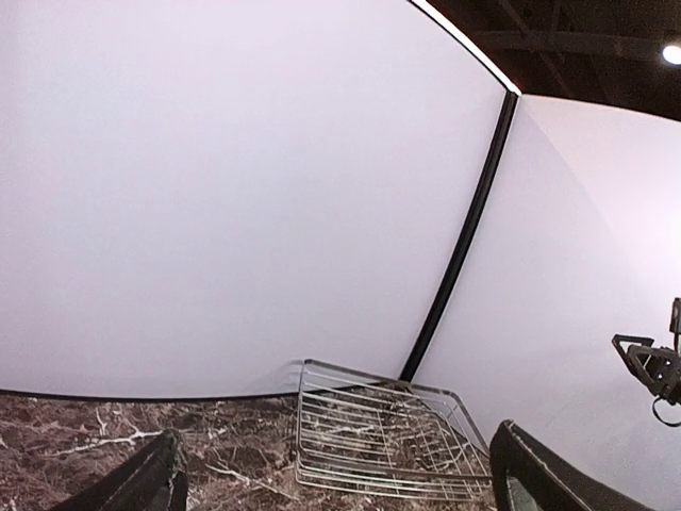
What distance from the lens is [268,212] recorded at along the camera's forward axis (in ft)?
2.19

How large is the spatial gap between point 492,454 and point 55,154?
24.00 inches

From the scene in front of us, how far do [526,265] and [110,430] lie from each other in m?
1.00

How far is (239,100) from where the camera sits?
560mm

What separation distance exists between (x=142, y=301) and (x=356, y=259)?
0.47 meters

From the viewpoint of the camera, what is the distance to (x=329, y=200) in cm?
72.8

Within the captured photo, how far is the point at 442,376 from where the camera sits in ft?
3.35

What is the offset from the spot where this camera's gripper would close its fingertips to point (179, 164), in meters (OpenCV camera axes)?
(-0.248, -0.203, 0.452)

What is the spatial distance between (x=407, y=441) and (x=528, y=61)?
3588 millimetres

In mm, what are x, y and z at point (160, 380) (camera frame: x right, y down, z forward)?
(-345, 249, 655)

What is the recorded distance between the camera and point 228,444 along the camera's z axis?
0.60 meters

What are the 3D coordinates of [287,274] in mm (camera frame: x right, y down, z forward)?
(-88, 35, 739)

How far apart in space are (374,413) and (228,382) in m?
0.37

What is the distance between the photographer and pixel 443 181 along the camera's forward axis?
895 millimetres

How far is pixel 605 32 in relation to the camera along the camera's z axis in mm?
2044

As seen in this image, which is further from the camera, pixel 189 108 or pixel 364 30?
pixel 364 30

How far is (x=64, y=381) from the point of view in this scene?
53.7cm

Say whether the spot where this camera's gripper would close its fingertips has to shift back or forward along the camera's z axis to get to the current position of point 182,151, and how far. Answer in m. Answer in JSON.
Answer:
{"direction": "forward", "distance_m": 0.448}

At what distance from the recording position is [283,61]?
1.871ft

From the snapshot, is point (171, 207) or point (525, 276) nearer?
point (171, 207)

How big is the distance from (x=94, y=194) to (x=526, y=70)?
3.76 meters

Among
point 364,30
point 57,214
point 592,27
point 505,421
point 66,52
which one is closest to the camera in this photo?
point 66,52

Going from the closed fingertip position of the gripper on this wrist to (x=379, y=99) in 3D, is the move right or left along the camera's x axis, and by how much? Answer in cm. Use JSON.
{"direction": "right", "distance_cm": 9.7}

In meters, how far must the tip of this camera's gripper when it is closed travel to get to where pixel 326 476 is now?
0.62

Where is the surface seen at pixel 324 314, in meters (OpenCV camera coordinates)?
(-0.016, 0.132, 0.830)

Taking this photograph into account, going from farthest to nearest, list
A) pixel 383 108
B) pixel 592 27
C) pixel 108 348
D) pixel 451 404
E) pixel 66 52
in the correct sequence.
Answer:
pixel 592 27, pixel 451 404, pixel 383 108, pixel 108 348, pixel 66 52

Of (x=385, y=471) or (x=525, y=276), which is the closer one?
(x=385, y=471)
